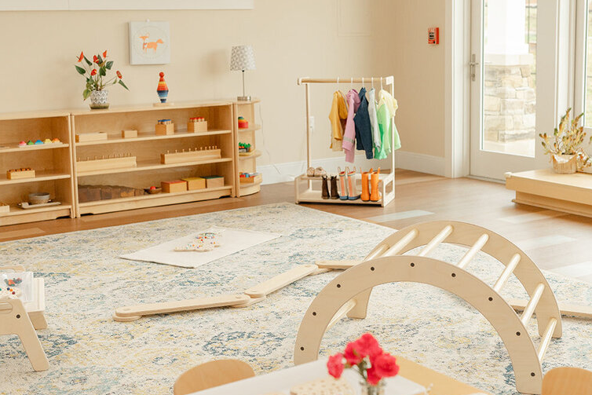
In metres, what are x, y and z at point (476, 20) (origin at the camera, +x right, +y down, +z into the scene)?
(1.56, -1.53, 7.20)

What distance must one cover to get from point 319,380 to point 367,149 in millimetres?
4446

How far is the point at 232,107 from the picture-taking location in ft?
21.4

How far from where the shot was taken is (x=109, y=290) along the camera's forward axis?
4.32 metres

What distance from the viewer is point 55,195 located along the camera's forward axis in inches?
245

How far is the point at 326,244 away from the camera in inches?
202

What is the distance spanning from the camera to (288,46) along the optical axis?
23.8 feet

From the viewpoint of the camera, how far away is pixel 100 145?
6475mm

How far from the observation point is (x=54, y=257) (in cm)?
494

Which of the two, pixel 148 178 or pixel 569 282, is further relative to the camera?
pixel 148 178

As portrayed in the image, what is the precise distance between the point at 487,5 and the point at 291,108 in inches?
74.7

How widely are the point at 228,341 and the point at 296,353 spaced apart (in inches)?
24.9

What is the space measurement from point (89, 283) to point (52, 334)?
2.50 feet

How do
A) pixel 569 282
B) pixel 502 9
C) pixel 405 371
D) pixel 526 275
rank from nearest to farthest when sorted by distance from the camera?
pixel 405 371, pixel 526 275, pixel 569 282, pixel 502 9

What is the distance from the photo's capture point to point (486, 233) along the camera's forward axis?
330 centimetres

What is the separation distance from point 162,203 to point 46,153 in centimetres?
94

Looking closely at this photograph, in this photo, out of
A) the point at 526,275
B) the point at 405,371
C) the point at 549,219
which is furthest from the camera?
the point at 549,219

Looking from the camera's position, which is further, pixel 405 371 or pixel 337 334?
pixel 337 334

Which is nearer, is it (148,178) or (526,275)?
(526,275)

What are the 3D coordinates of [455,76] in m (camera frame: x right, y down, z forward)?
(1.39, -1.05, 7.29)

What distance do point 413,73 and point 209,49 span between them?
200cm

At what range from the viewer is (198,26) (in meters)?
6.78

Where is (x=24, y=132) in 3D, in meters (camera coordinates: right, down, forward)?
(-1.98, -0.48, 6.10)
